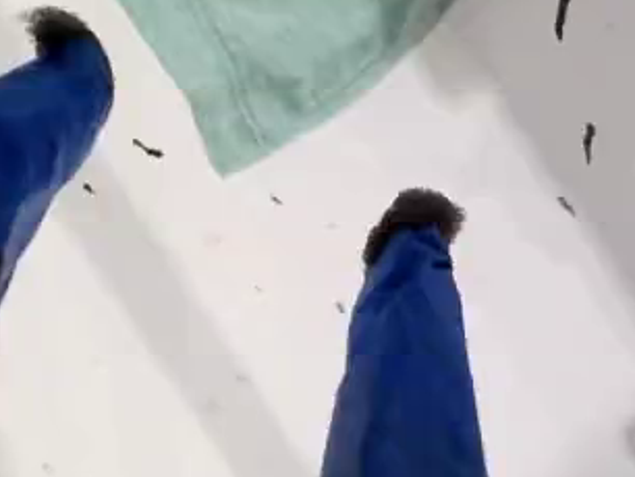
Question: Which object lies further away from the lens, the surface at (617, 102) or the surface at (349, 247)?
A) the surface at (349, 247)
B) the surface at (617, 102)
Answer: A

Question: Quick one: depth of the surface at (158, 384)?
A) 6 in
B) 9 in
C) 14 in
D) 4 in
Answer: C

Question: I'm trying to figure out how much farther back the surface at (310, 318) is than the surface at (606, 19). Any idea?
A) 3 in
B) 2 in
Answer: A

